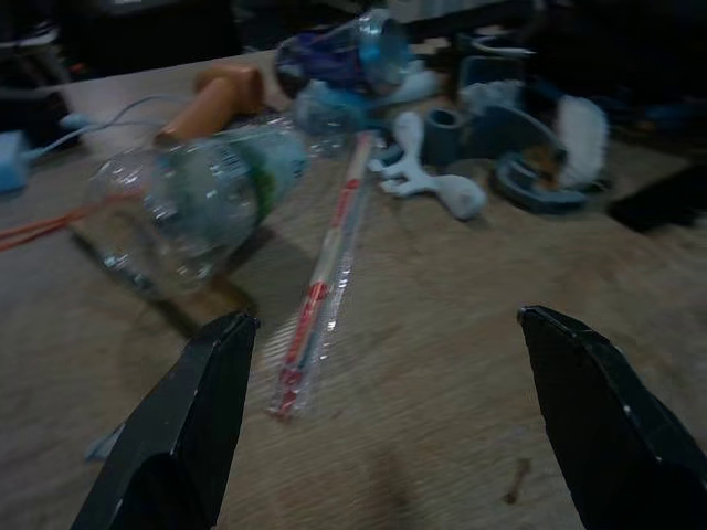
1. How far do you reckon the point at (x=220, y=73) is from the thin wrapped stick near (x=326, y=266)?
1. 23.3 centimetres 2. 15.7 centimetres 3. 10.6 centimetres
1. 23.3 centimetres
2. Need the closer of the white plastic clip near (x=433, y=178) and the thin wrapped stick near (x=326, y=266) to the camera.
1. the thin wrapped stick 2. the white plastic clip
1. the thin wrapped stick
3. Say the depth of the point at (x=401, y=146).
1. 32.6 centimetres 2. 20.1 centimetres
1. 32.6 centimetres
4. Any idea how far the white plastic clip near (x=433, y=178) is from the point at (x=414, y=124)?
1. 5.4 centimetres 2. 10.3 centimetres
1. 5.4 centimetres
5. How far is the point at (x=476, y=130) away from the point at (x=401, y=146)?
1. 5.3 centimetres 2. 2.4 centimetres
1. 5.3 centimetres
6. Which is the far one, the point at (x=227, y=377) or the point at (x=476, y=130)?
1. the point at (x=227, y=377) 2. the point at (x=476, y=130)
2. the point at (x=476, y=130)
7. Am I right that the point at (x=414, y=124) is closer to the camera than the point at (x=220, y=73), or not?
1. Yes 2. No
1. Yes
